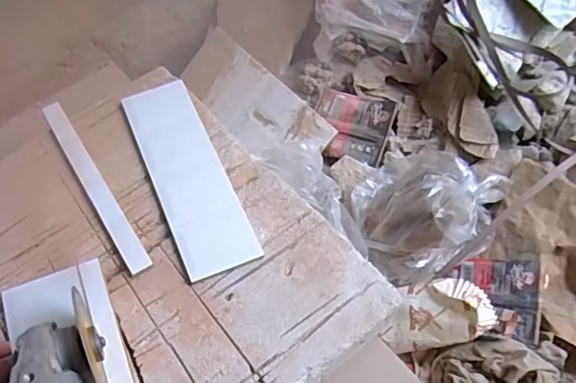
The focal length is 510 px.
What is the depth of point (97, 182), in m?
0.541
